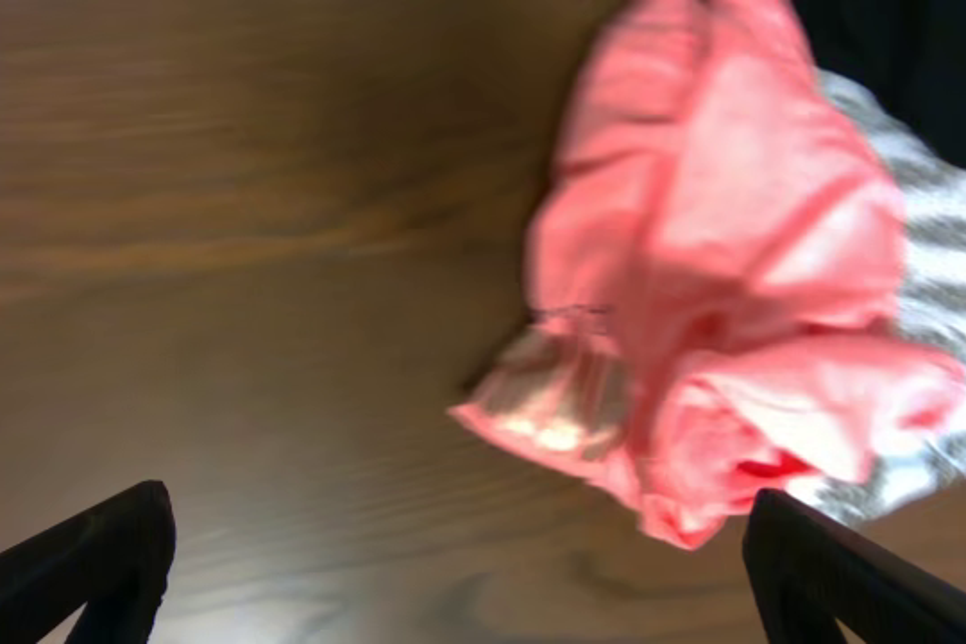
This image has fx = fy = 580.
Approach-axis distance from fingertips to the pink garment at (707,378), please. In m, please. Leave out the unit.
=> 0.122
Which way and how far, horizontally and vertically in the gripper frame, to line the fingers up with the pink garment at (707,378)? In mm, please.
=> right 95 and down 42
